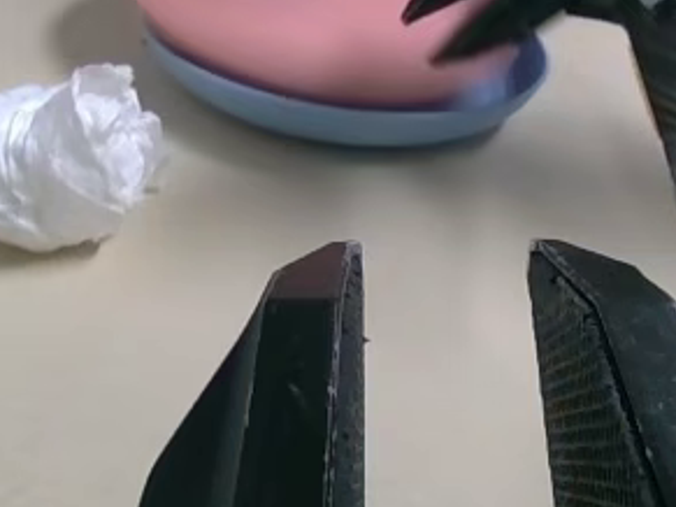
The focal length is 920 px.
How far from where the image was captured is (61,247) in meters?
0.29

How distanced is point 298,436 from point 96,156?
0.23 meters

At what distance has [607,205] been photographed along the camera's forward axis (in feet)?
1.21

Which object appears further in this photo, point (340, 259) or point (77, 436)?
point (77, 436)

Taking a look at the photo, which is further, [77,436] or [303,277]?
[77,436]

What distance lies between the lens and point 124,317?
0.910ft

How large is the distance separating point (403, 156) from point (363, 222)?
0.05 metres

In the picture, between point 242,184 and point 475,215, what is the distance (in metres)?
0.09

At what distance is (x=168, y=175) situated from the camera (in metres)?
0.34

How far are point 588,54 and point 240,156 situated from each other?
26.4 cm

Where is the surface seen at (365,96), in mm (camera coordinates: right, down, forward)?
(12, -66, 385)

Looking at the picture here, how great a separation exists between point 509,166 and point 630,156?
0.07 meters

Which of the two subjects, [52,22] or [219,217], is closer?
[219,217]

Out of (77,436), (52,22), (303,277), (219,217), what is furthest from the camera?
(52,22)

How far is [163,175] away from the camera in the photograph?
338mm

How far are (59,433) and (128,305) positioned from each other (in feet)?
0.18

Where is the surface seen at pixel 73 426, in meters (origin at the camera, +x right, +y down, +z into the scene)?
(-0.068, 0.044, 0.240)

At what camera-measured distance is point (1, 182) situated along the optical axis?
0.27 m

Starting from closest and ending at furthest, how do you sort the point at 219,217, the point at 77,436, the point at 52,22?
1. the point at 77,436
2. the point at 219,217
3. the point at 52,22

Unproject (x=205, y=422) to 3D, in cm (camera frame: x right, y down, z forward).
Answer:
(-1.0, 1.3, 7.3)

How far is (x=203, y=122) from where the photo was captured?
1.215ft

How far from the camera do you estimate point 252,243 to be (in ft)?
1.03

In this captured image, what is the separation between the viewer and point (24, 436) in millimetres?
235
